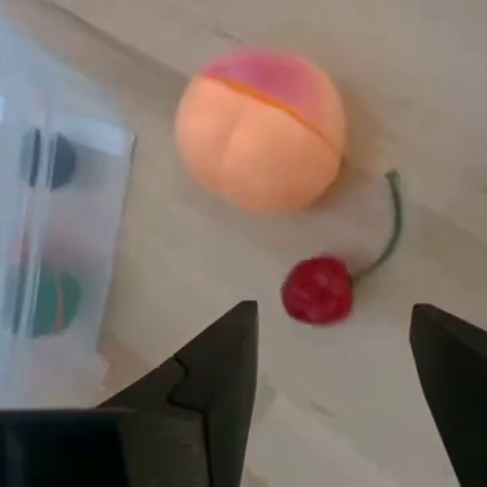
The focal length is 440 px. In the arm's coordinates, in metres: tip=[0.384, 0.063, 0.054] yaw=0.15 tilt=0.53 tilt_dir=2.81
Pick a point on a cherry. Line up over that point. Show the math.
Cherry: at (318, 287)
Going straight down, the gripper lands at: (389, 283)
Error right in the picture ≈ -0.019 m
Error up in the picture ≈ 0.001 m
Picture right, in the arm's axes = (cos(yaw), sin(yaw)) = (cos(0.15), sin(0.15)) = (0.989, 0.149)
Picture up, in the arm's axes = (-sin(yaw), cos(yaw)) = (-0.149, 0.989)
Move = error right × picture right + error up × picture up = -0.019 × (0.989, 0.149) + 0.001 × (-0.149, 0.989) = (-0.019, -0.002) m
New position = tip + move = (0.384, 0.063) + (-0.019, -0.002) = (0.365, 0.061) m
Length of the move = √((-0.019)² + (-0.002)²) = 0.019 m
Lined up to begin with (within 0.02 m)? 0.019 < 0.02, so yes
